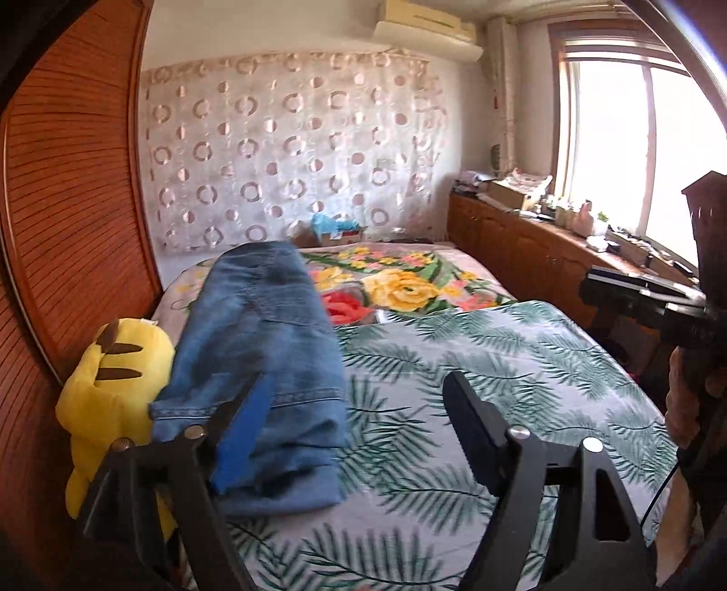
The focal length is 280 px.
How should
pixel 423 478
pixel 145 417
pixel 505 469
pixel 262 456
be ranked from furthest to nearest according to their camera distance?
pixel 145 417, pixel 423 478, pixel 262 456, pixel 505 469

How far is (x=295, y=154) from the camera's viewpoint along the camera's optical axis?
164.3 centimetres

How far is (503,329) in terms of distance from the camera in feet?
1.422

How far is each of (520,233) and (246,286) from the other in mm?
1688

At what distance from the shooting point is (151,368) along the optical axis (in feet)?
1.410

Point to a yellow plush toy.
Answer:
(108, 387)

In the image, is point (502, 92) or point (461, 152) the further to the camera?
point (461, 152)

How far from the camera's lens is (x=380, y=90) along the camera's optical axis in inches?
60.08

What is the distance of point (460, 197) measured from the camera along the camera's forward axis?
6.525 feet

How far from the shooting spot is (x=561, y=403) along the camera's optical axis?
288 mm

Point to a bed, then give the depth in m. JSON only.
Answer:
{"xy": [500, 364], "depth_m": 0.363}

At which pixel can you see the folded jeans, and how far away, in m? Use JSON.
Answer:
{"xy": [258, 355], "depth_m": 0.233}

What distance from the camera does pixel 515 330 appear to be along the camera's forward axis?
1.415 ft

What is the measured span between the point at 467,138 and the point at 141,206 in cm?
225.3

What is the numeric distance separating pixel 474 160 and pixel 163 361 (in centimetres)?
243.5

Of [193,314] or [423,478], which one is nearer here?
[423,478]

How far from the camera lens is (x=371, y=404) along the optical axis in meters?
0.307

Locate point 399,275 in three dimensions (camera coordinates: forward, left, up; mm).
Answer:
(1152, -170, 127)

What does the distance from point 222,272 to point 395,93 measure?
6.430ft

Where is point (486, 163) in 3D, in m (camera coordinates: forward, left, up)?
(2.010, -1.098, 1.223)
